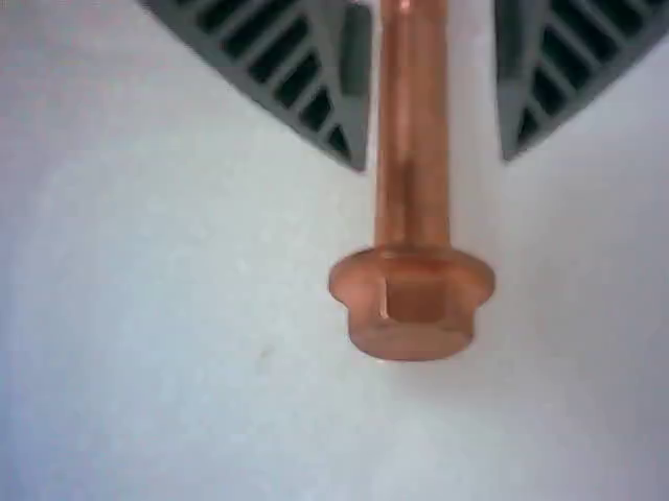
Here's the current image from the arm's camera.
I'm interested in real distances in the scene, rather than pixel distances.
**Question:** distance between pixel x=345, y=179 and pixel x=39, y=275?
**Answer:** 0.127 meters

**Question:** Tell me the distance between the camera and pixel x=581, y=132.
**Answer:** 0.170 meters

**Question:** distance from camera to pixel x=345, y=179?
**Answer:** 0.175 meters

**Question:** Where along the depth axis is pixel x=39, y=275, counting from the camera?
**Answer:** 0.187 meters

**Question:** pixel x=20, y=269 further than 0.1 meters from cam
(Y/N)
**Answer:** Y

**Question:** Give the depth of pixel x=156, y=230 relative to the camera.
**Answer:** 0.182 meters

